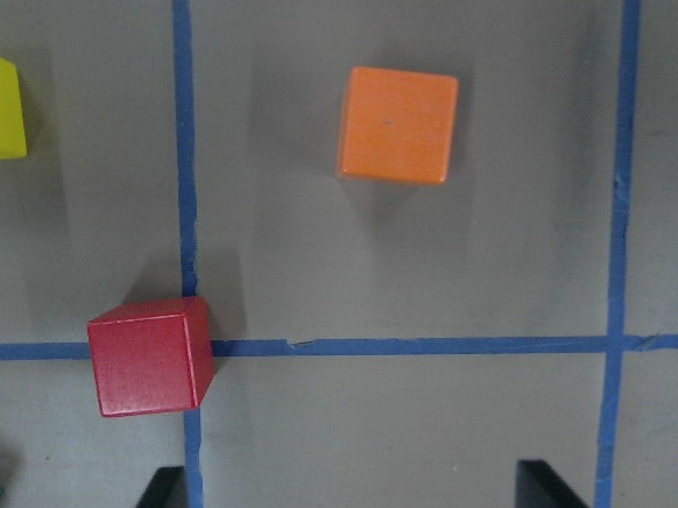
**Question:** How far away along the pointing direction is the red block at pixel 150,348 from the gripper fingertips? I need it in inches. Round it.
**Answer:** 4 inches

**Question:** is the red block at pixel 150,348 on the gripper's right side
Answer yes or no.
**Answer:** No

